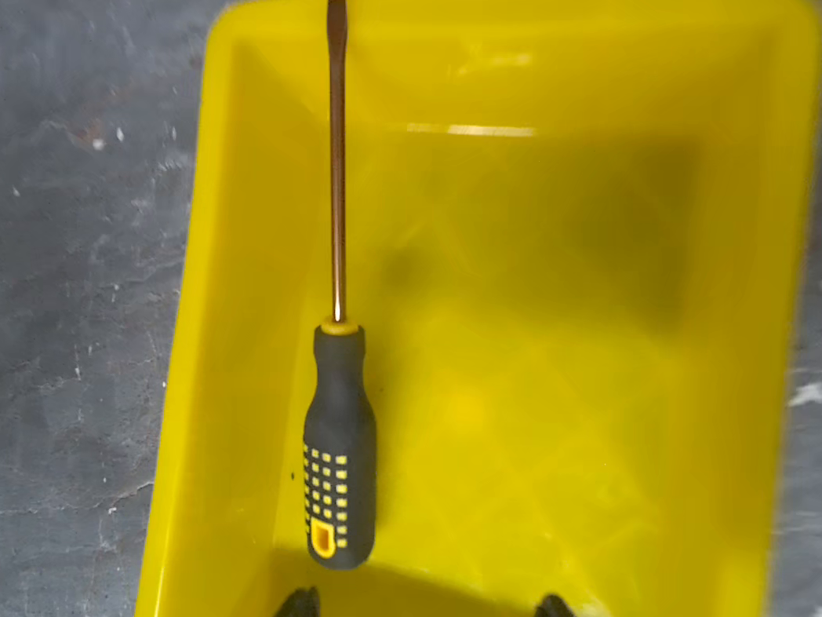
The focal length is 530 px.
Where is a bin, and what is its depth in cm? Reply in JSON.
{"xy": [763, 335], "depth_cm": 13.1}
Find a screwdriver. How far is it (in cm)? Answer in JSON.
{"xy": [341, 449], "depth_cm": 19.1}
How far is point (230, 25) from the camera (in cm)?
16.7
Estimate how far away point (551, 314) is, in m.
0.21
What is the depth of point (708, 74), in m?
0.16
